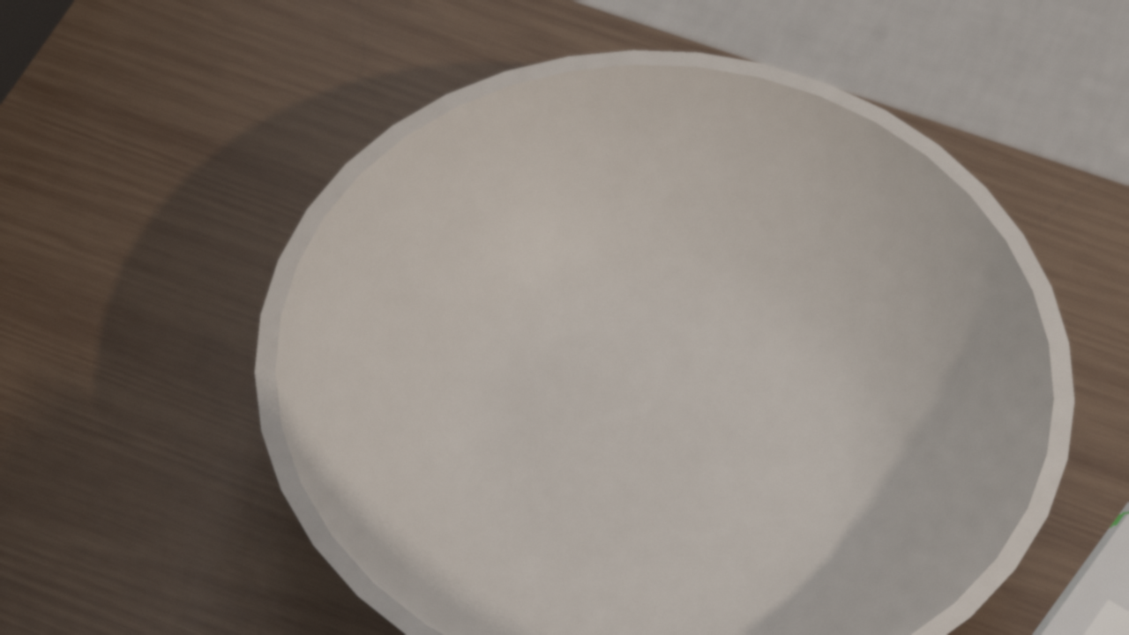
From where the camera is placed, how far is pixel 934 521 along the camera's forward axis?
45.5 cm

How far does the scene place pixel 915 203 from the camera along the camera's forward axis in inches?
18.71

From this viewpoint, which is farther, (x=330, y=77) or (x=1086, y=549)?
(x=330, y=77)

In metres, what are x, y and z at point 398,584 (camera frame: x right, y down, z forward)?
(-0.024, 0.039, 0.439)

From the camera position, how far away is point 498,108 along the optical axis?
0.479 metres

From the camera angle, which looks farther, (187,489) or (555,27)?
(555,27)

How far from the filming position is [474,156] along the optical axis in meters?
0.480

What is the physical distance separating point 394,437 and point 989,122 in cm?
129.6

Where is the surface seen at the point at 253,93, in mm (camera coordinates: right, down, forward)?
(-53, -38, 518)

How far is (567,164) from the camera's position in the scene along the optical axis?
48.6 centimetres

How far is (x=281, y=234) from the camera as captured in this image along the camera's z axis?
50.0cm

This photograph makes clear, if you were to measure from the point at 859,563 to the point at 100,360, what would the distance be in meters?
0.125

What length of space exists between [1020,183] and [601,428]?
3.53 inches

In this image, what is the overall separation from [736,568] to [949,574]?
0.115 feet

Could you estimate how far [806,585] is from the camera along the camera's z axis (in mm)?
458

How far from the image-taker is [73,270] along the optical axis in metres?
0.494

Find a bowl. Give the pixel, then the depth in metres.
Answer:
(663,362), 0.481 metres

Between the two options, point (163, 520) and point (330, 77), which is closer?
point (163, 520)
